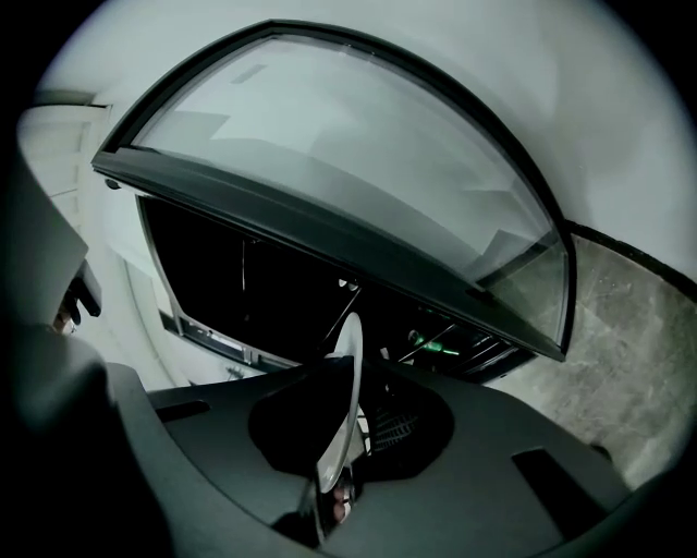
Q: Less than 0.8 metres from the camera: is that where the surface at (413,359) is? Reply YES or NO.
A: YES
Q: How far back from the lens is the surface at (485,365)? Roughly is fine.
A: 0.45 metres
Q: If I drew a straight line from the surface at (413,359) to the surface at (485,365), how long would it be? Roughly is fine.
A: 0.28 metres
